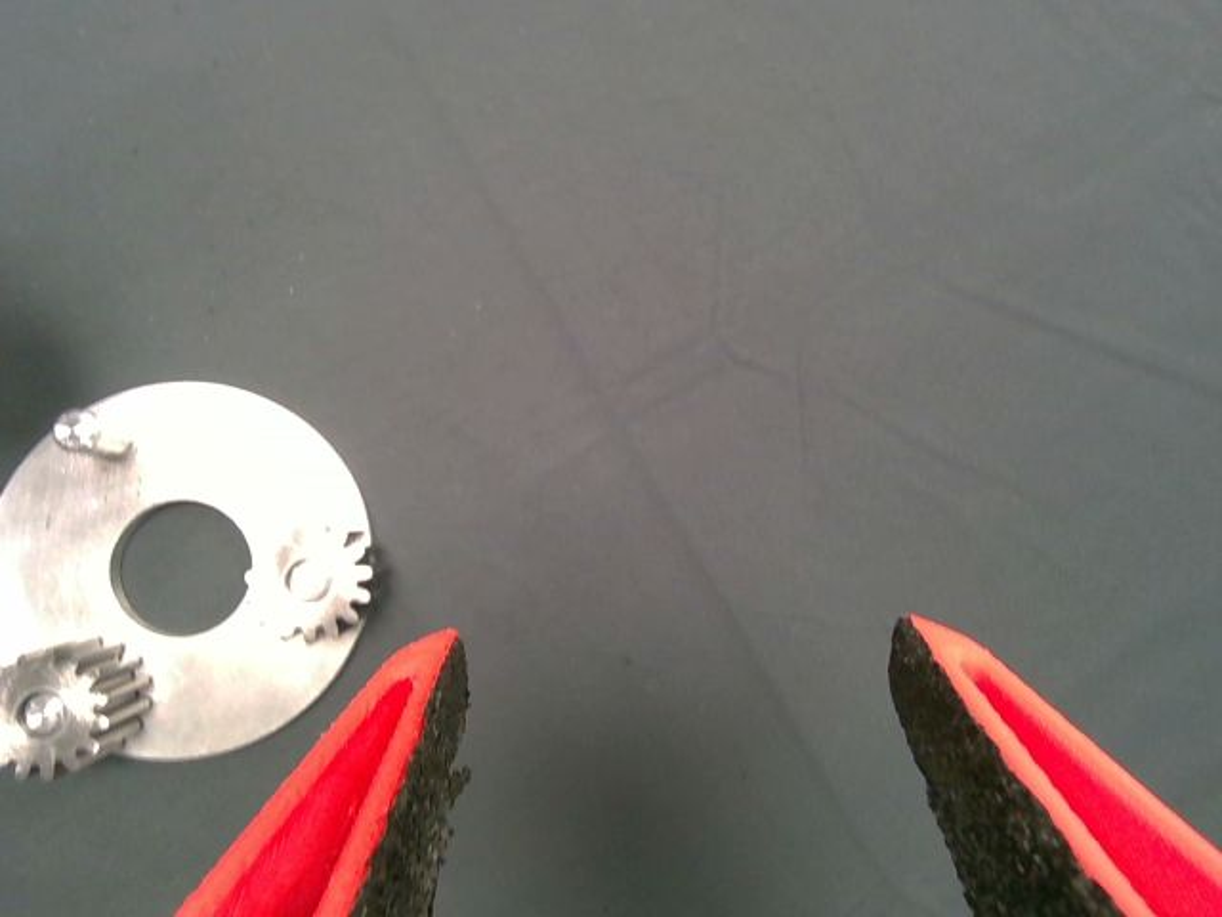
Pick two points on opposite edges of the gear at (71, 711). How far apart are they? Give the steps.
Real span ≈ 4.0 cm
Endpoints: (53, 648), (87, 766)
Span in pixels = sqrt((87 - 53)^2 + (766 - 648)^2) = 123 px
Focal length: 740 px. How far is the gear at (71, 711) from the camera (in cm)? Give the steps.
Depth = focal length * real span / span in pixels = 740 * 4.0 / 123 = 24.1 cm
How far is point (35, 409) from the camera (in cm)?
27.5
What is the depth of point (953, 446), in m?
0.314
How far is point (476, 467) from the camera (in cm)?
29.1
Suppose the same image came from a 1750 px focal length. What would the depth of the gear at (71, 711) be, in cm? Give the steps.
Depth = focal length * real span / span in pixels = 1750 * 4.0 / 123 = 56.9 cm
